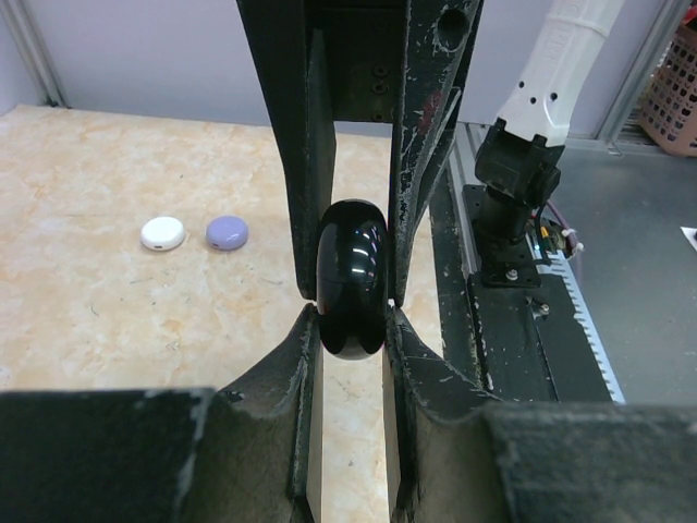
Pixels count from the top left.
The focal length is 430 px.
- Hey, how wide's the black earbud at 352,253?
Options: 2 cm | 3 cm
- 2 cm
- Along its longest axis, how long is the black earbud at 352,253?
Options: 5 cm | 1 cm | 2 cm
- 5 cm
